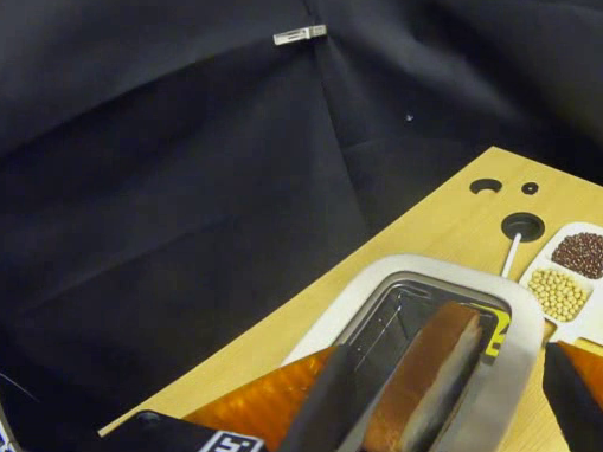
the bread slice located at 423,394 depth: 11.9 cm
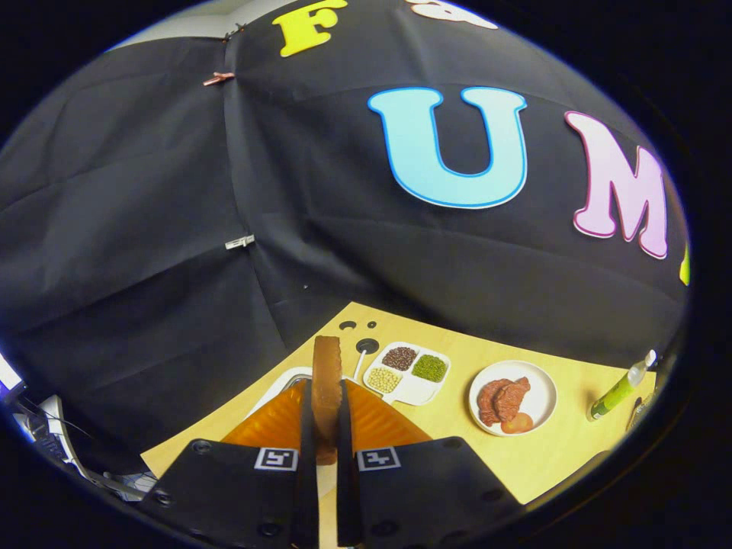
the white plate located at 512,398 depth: 34.6 cm
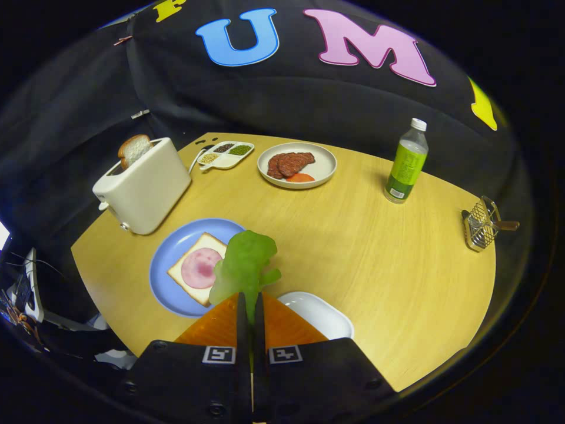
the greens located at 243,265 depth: 16.0 cm
